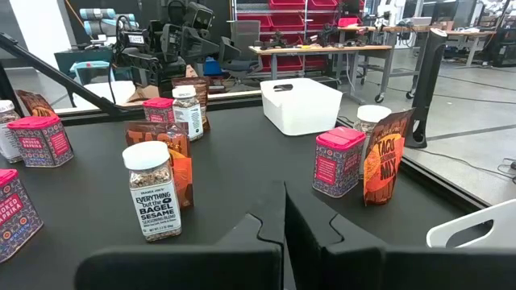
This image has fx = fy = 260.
Operator: If the robot picked up the taco seasoning sachet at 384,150, which horizontal direction would it need to carry it to reach the jar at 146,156?
Robot: left
Operator: In terms of the image's left and right, which way does the pink box at 339,146 go to reach the jar?
Robot: left
